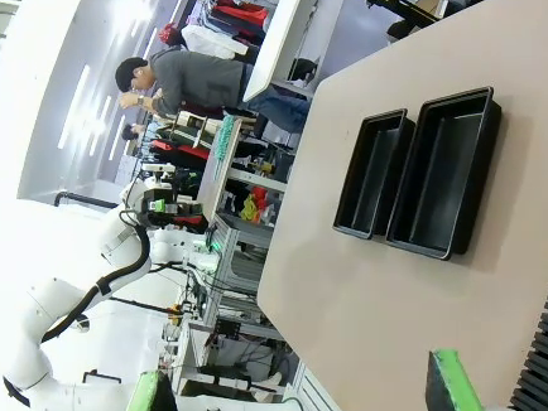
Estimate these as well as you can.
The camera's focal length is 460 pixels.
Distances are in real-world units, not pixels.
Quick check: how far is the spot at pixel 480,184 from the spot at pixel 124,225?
Roughly 787 mm
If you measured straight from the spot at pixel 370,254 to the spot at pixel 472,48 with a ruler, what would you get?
Roughly 321 mm
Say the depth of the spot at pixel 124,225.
Roughly 997 mm
